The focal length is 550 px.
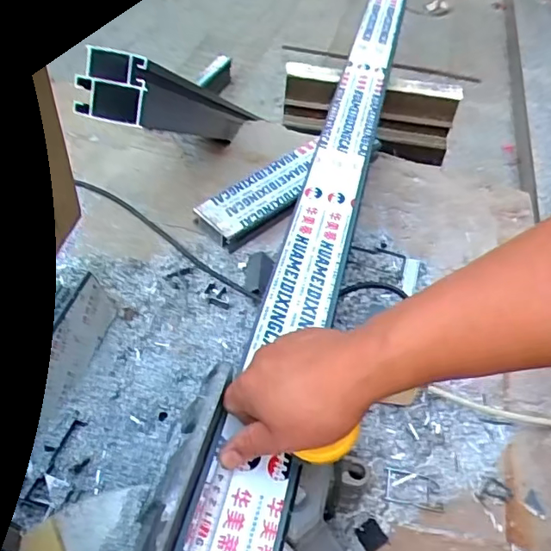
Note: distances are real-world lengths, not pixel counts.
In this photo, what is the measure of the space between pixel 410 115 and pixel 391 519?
2.295 feet

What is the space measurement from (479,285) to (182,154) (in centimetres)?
65.5

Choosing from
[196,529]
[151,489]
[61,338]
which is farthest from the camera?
[61,338]

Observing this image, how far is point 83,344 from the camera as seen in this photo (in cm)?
62.0

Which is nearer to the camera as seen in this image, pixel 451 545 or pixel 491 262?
pixel 491 262

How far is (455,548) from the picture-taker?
0.530m

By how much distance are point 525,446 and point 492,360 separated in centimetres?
32.0

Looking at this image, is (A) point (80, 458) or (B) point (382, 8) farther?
(B) point (382, 8)

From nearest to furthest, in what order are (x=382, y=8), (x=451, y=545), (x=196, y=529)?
(x=196, y=529)
(x=451, y=545)
(x=382, y=8)

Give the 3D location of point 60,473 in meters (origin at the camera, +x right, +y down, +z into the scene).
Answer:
(-0.202, 0.186, 0.521)

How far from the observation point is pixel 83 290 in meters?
0.625

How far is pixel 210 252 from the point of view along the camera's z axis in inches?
30.10

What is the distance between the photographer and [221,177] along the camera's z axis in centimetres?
88.5

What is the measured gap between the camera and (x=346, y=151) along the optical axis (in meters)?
0.778

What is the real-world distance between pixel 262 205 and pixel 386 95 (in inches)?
13.64

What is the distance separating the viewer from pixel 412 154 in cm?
102.4

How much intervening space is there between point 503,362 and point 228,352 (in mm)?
367

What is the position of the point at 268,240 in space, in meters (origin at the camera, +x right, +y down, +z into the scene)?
(-0.010, -0.049, 0.788)

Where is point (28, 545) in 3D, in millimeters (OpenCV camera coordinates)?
(-193, 211, 434)

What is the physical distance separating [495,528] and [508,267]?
0.331 m

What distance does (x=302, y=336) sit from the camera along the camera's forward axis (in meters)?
0.453

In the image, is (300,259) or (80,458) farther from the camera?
(300,259)

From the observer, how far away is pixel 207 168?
898mm
